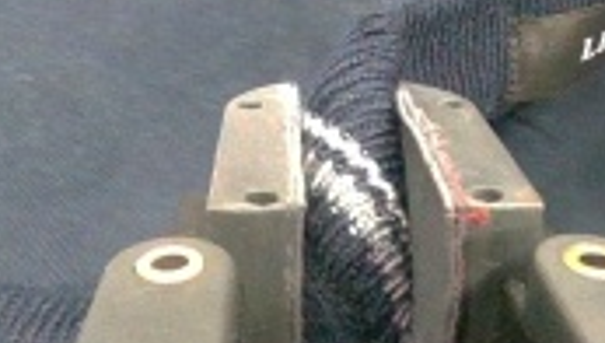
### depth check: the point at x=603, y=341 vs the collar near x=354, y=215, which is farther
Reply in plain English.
As for the point at x=603, y=341 and the collar near x=354, y=215, the farther away is the collar near x=354, y=215.

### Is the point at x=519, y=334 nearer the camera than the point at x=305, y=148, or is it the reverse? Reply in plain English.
In the depth comparison of the point at x=519, y=334 and the point at x=305, y=148, the closer one is the point at x=519, y=334.

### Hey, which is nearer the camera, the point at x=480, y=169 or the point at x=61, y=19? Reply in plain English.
The nearer to the camera, of the point at x=480, y=169 and the point at x=61, y=19, is the point at x=480, y=169.

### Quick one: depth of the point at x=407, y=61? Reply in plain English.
The point at x=407, y=61 appears at a camera distance of 5.3 inches.

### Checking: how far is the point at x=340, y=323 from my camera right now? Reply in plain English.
The z-distance from the camera to the point at x=340, y=323 is 4.2 inches.

